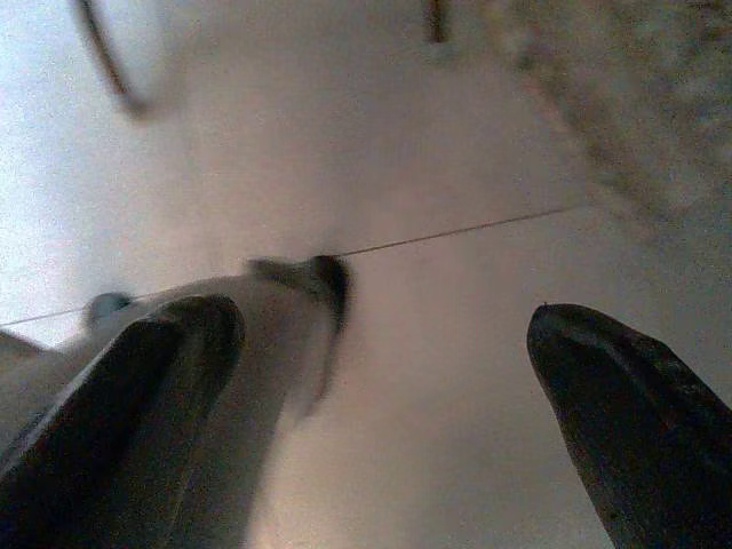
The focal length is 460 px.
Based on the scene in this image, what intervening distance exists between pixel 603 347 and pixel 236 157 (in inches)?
21.94

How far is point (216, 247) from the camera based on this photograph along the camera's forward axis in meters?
0.568

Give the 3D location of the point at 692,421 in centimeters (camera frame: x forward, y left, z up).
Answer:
(6.1, -4.3, -2.0)

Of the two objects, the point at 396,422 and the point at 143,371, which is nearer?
the point at 143,371

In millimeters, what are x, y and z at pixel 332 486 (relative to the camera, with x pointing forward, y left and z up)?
(601, 45, -283)

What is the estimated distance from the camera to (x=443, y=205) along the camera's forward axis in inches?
23.13

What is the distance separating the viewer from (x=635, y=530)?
7.0 cm

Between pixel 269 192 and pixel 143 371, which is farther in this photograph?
pixel 269 192

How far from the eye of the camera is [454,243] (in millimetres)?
582

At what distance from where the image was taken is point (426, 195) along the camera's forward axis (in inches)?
23.11

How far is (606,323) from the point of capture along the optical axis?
0.082 meters

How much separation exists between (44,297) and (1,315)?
58 mm

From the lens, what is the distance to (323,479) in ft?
1.963

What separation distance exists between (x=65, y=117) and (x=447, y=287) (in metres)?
0.528

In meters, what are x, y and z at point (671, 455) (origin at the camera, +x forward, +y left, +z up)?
(0.062, -0.041, -0.025)

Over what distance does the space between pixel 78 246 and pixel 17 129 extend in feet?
0.549

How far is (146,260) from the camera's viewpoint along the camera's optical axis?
57.2cm

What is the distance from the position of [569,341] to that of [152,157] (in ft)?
1.981

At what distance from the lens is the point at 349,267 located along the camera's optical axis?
57.2cm

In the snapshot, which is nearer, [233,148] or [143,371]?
[143,371]

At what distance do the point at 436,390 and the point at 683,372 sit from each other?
0.541 metres
